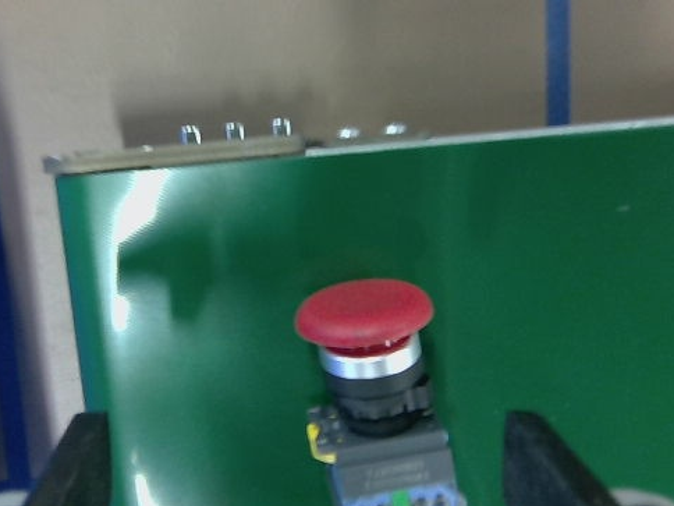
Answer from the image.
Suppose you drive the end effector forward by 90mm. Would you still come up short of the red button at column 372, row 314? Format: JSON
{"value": false}

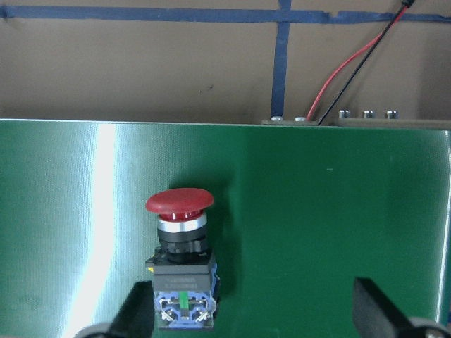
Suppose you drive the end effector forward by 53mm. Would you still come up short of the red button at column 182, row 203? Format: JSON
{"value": false}

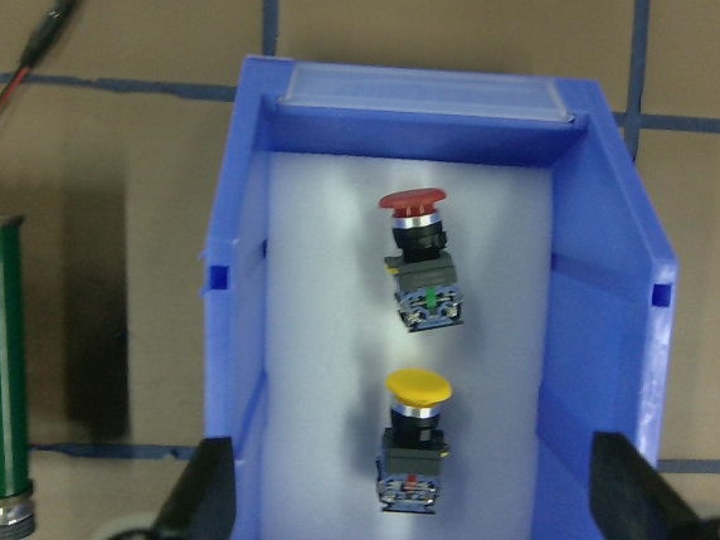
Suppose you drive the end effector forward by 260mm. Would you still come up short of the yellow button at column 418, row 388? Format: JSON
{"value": false}

